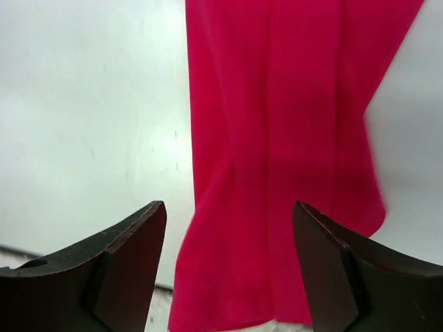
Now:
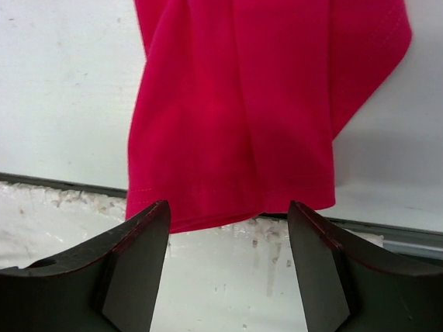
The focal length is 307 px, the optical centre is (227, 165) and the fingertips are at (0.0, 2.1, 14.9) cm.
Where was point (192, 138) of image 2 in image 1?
[224, 259]
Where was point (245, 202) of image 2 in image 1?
[259, 311]
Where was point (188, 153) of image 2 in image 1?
[220, 271]
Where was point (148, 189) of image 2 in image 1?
[188, 299]
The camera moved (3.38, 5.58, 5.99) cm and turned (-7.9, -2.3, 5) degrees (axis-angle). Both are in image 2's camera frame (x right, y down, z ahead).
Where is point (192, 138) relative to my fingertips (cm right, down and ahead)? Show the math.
Same point in image 1: (224, 259)
Lens distortion: small
Without the rotation = (224, 259) rotated by (7.9, 2.3, -5) degrees = (242, 214)
Disparity in y = 214 - 138 = 76 px
Pixels from centre = 214 - 165 = 49 px
Depth = (focal length × move down - pixels from centre × move ahead) / disparity = (307 × 5.58 - 49 × 5.99) / 76 = (1713.06 - 293.51) / 76 = 1419.55 / 76 = 18.7 cm
Right of the camera = (x - centre x) × depth / focal length = (192 - 227) × 18.7 / 307 = -2.1 cm
Down from the camera = (y - centre y) × depth / focal length = (138 - 165) × 18.7 / 307 = -1.6 cm
Offset = (right, down, depth) - fingertips = (-2.1, -1.6, 18.7) - (0.0, 2.1, 14.9) = (-2.1, -3.7, 3.8) cm
Would the fingertips close on that exact spot? no
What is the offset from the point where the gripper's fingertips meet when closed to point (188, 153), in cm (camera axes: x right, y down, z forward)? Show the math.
Same point in image 1: (220, 271)
Lens distortion: small
Without the rotation = (220, 271) rotated by (7.9, 2.3, -5) degrees = (239, 225)
Disparity in y = 225 - 153 = 72 px
Pixels from centre = 225 - 165 = 60 px
Depth = (focal length × move down - pixels from centre × move ahead) / disparity = (307 × 5.58 - 60 × 5.99) / 72 = (1713.06 - 359.4) / 72 = 1353.66 / 72 = 18.8 cm
Right of the camera = (x - centre x) × depth / focal length = (188 - 227) × 18.8 / 307 = -2.4 cm
Down from the camera = (y - centre y) × depth / focal length = (153 - 165) × 18.8 / 307 = -0.7 cm
Offset = (right, down, depth) - fingertips = (-2.4, -0.7, 18.8) - (0.0, 2.1, 14.9) = (-2.4, -2.8, 3.9) cm
Would the fingertips close on that exact spot? no
